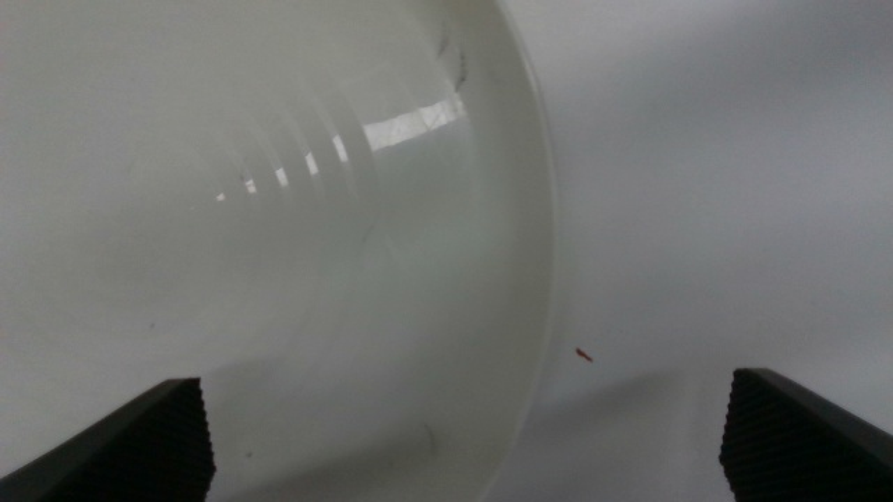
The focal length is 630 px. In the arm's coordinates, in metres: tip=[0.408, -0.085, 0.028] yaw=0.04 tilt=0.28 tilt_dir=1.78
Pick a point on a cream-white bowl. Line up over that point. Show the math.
Cream-white bowl: at (279, 239)
Where the gripper would land: (481, 382)
Offset right in the image ≈ -0.045 m
Offset up in the image ≈ 0.032 m
Image right, in the arm's axes = (cos(yaw), sin(yaw)) = (cos(0.04), sin(0.04)) = (0.999, 0.040)
Image up, in the arm's axes = (-sin(yaw), cos(yaw)) = (-0.040, 0.999)
Move = offset right · image right + offset up · image up = -0.045 · (0.999, 0.040) + 0.032 · (-0.040, 0.999) = (-0.046, 0.030) m
Goal = tip + move = (0.408, -0.085) + (-0.046, 0.030) = (0.362, -0.055) m
Distance to move = √((-0.046)² + 0.030²) = 0.055 m
Already lined up (within 0.02 m)? 0.055 ≥ 0.02, so no
